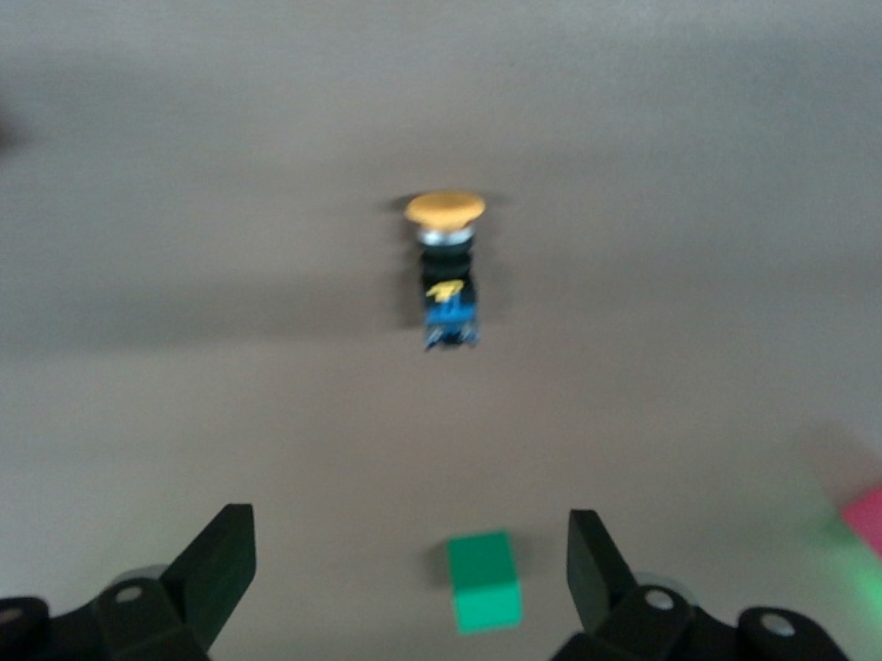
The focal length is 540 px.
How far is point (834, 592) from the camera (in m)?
0.517
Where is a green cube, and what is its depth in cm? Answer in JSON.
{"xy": [483, 561], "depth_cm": 40.5}
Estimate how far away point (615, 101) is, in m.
0.271
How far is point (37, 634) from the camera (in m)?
0.096
